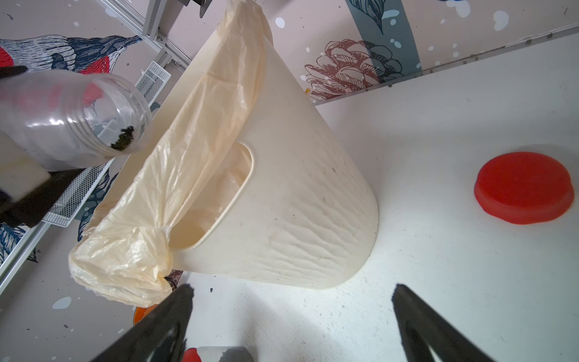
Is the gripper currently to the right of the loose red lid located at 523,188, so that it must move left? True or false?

false

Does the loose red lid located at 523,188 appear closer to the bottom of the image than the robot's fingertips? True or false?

false

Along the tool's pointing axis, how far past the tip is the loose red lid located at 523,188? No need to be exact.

12 cm

